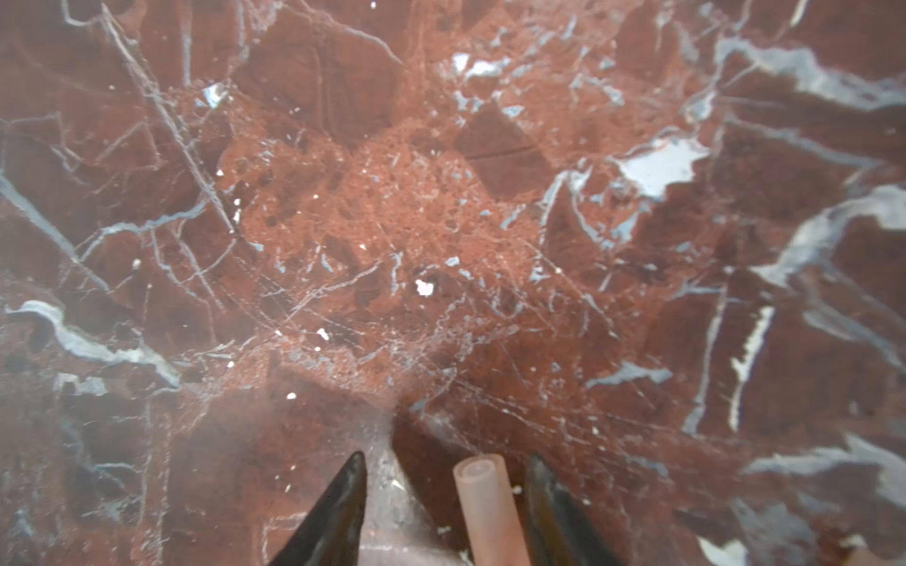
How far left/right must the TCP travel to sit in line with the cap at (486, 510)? 0.5 inches right.
